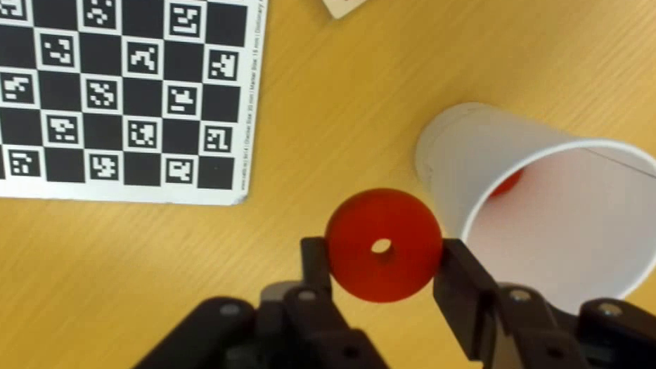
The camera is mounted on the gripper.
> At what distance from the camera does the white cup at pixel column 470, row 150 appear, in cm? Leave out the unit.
23.7
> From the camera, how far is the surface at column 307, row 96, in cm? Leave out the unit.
28.6
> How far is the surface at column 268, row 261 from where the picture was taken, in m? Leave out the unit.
0.326
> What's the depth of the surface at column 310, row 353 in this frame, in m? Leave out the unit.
0.098
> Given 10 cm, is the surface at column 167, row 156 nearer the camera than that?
No.
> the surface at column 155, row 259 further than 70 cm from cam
No.
